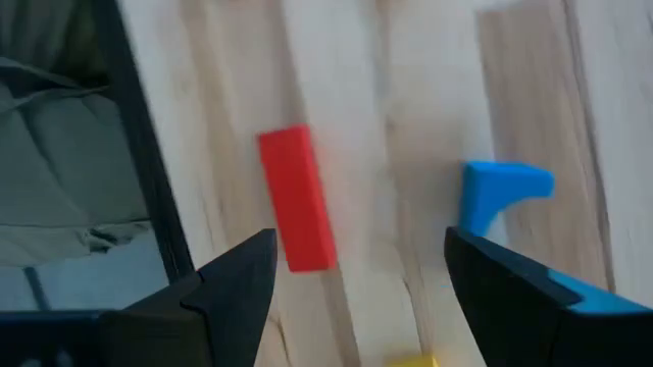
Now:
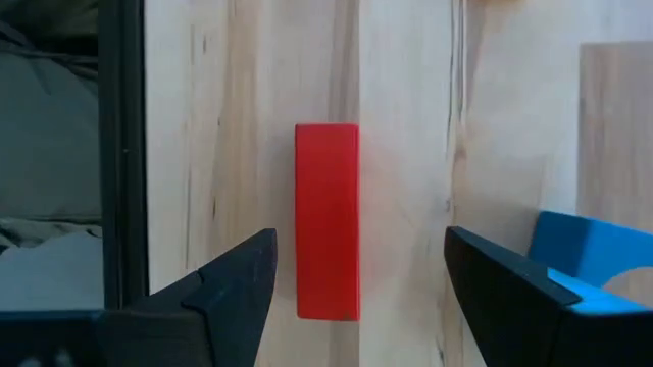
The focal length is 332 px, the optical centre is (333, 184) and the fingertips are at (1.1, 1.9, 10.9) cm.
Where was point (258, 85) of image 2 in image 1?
[228, 106]
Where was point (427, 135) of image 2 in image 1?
[361, 116]
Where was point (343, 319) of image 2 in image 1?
[326, 269]
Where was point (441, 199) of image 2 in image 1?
[382, 165]
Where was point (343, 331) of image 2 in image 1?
[330, 276]
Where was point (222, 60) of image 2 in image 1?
[198, 92]
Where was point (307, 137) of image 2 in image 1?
[267, 143]
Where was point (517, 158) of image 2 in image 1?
[437, 121]
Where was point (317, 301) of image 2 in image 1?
[301, 257]
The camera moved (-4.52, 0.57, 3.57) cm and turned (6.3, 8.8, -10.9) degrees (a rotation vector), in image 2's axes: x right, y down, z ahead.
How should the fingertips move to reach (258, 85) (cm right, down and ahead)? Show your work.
In image 1: (228, 106)
Lens distortion: small
Corrected for the turn = (228, 106) rotated by (-6.3, -8.8, 10.9) degrees = (186, 116)
Parallax in x = 186 − 258 = -72 px
Pixels from centre = 186 − 333 = -147 px
Depth = (focal length × move right − pixels from centre × move ahead) ÷ parallax = (332 × (-4.52) − (-147) × 3.57) ÷ (-72) = (-1500.64 − (-524.79)) ÷ (-72) = -975.85 ÷ (-72) = 13.6 cm
Right of the camera = (x − centre x) × depth ÷ focal length = (258 − 333) × 13.6 ÷ 332 = -3.1 cm
Down from the camera = (y − centre y) × depth ÷ focal length = (85 − 184) × 13.6 ÷ 332 = -4.1 cm
Offset = (right, down, depth) − fingertips = (-3.1, -4.1, 13.6) − (1.1, 1.9, 10.9) = (-4.2, -6.0, 2.7) cm
Between the fingers? no
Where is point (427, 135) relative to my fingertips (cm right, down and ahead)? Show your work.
In image 1: (361, 116)
Lens distortion: small
Corrected for the turn = (361, 116) rotated by (-6.3, -8.8, 10.9) degrees = (319, 155)
Parallax in x = 319 − 427 = -108 px
Pixels from centre = 319 − 333 = -14 px
Depth = (focal length × move right − pixels from centre × move ahead) ÷ parallax = (332 × (-4.52) − (-14) × 3.57) ÷ (-108) = (-1500.64 − (-49.98)) ÷ (-108) = -1450.66 ÷ (-108) = 13.4 cm
Right of the camera = (x − centre x) × depth ÷ focal length = (427 − 333) × 13.4 ÷ 332 = 3.8 cm
Down from the camera = (y − centre y) × depth ÷ focal length = (135 − 184) × 13.4 ÷ 332 = -2.0 cm
Offset = (right, down, depth) − fingertips = (3.8, -2.0, 13.4) − (1.1, 1.9, 10.9) = (2.7, -3.9, 2.5) cm
Between the fingers? no
